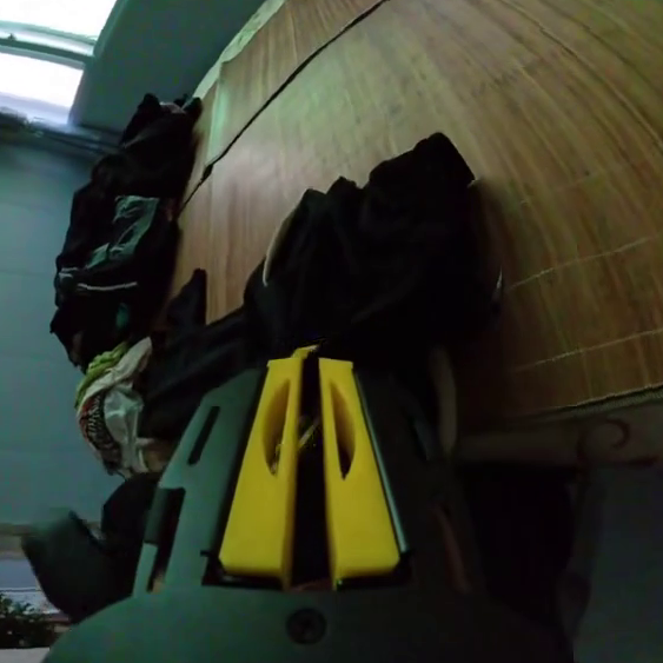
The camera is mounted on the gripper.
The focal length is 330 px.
**Question:** Tell me if pixel (x=41, y=332) is nearer to the camera than 1.1 meters. Reply YES or NO.
**Answer:** NO

**Question:** Depth of pixel (x=502, y=359) from the viewer in m?
**Answer:** 0.257

**Question:** At what distance from the camera does pixel (x=294, y=85) appear in m?
**Answer:** 0.626

